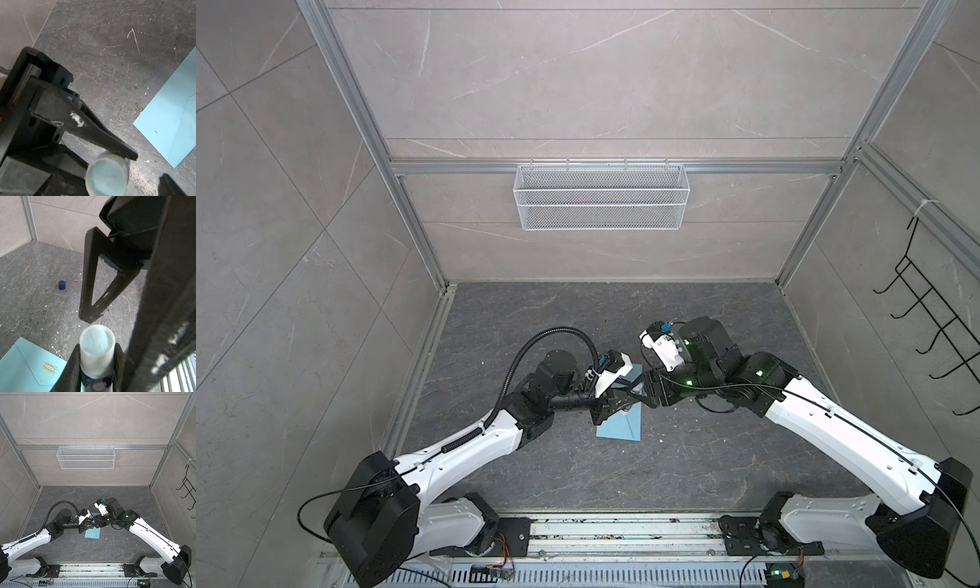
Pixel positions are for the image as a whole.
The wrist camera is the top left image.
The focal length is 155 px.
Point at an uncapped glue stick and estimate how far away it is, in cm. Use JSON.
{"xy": [106, 183], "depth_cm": 8.6}
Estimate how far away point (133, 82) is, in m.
0.355
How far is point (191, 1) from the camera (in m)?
0.326
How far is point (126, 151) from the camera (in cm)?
10.5
